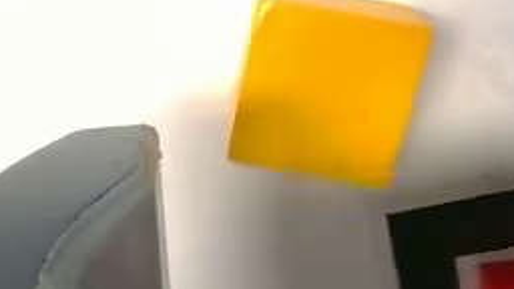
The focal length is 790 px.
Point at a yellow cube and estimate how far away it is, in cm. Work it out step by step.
Position in the image: (336, 63)
Edges: (244, 70), (412, 100)
Size in pixels = sqrt((412 - 244)^2 + (100 - 70)^2) = 171 px
Physical size ≈ 4.0 cm
Distance = focal length * physical size / size in pixels = 790 * 4.0 / 171 = 18.5 cm
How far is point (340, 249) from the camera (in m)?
0.241
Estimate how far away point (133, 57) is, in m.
0.227
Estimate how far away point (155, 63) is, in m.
0.227
